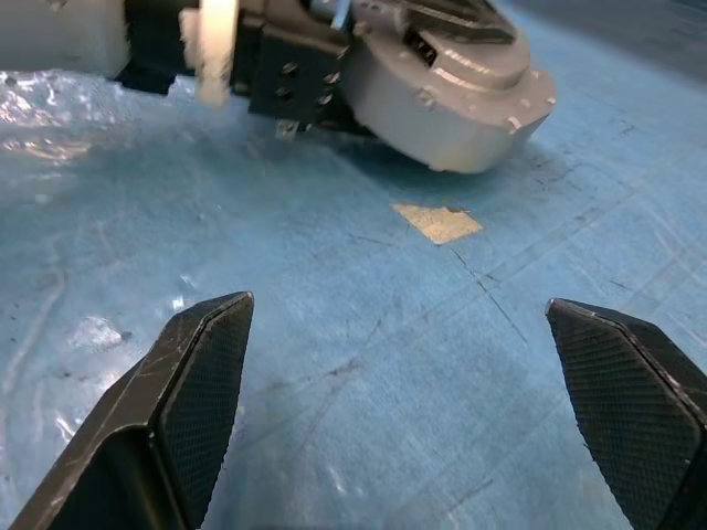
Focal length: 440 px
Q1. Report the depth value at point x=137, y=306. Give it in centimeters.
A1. 13.1 cm

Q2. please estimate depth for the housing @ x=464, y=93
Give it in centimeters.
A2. 15.8 cm

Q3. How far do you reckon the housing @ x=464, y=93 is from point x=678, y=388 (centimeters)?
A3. 12.6 cm

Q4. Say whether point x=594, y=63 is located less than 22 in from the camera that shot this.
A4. yes

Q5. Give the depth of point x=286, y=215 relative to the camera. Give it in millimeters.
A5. 168 mm

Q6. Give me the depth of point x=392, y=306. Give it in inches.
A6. 5.7 in

